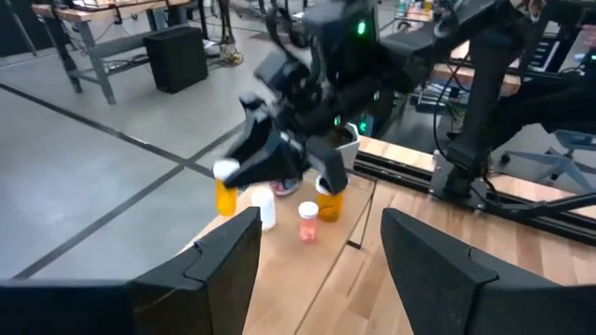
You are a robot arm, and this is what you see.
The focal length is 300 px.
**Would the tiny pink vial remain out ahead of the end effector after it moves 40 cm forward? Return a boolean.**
False

